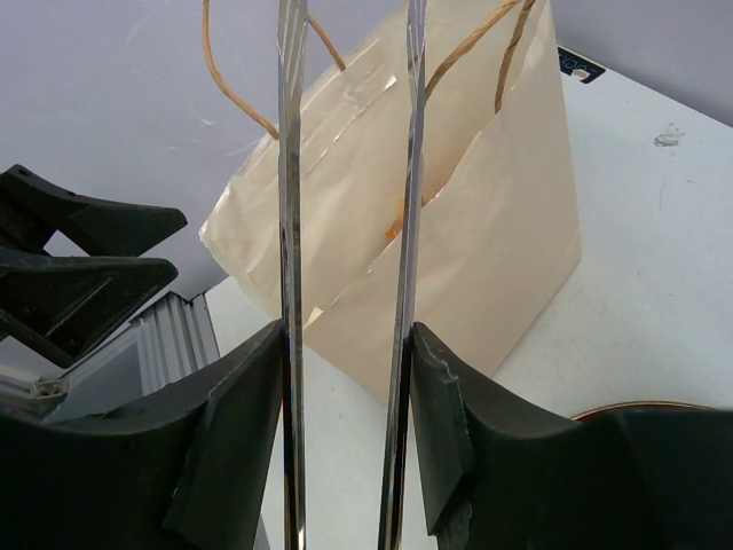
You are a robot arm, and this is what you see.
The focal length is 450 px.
1. Compute the depth of the surface at (85, 70) in camera coordinates.
~51.0 centimetres
2. Let me know the depth of the surface at (60, 117).
~53.0 centimetres
3. Give me the depth of the surface at (387, 228).
~41.5 centimetres
4. Give the range difference of the surface at (586, 48) relative to the surface at (470, 282).
~33.8 centimetres
5. How far away from the viewer does the surface at (693, 94) sit?
~53.9 centimetres
6. How far does the camera sit from the surface at (711, 422)?
~3.4 centimetres
7. Let me check the distance from the surface at (387, 228) to the surface at (711, 422).
~38.6 centimetres
8. Could you tell me how far apart the surface at (470, 282) and the surface at (586, 48) really are?
~53.8 centimetres
